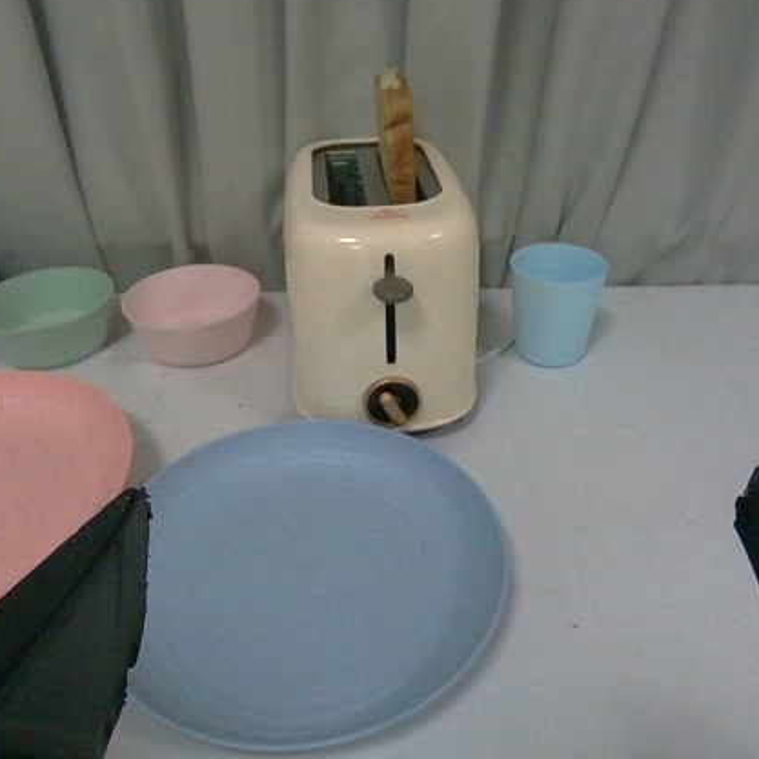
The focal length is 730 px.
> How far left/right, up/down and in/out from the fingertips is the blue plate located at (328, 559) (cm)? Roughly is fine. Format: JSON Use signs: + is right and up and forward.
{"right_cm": -2, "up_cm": -26, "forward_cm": 22}
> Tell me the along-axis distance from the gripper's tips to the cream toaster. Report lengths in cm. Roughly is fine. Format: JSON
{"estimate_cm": 33}
